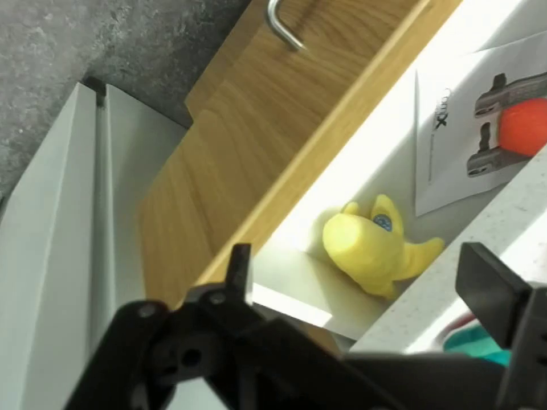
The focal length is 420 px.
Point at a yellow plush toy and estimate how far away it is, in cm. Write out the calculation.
Location: (369, 249)
Edges: (350, 275), (401, 218)
Size in pixels = √((401 − 350)² + (275 − 218)²) = 76 px
Physical size ≈ 7.3 cm
Distance = focal length × physical size ÷ size in pixels = 420 × 7.3 ÷ 76 = 40.3 cm
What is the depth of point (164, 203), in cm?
31.2
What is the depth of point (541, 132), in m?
0.383
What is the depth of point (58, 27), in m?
0.873
